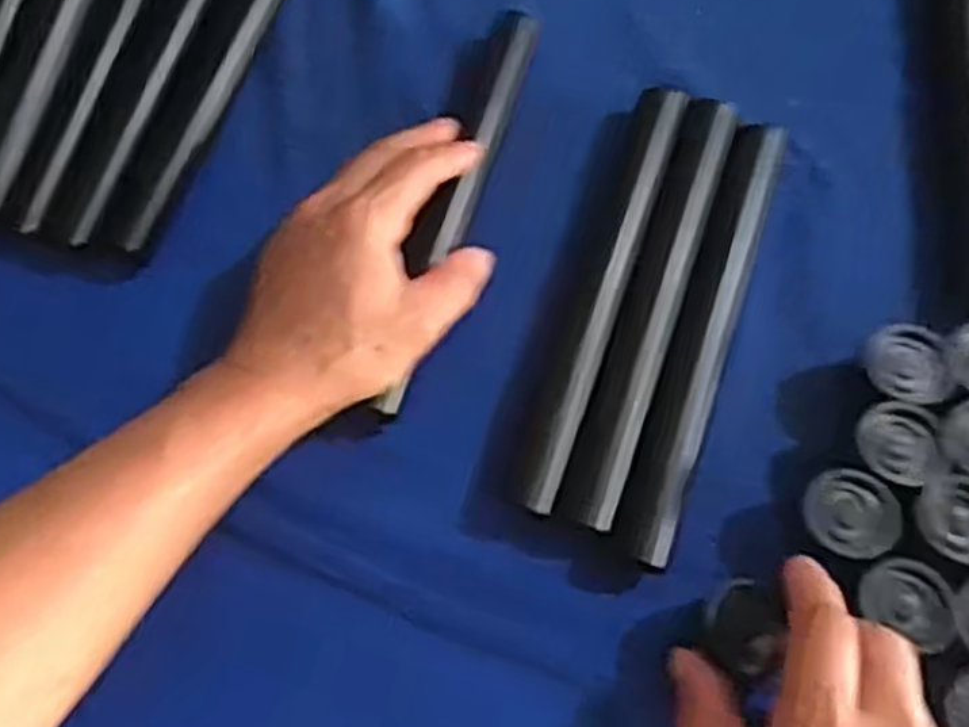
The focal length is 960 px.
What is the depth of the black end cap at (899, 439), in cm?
40.5
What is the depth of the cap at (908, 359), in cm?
41.5
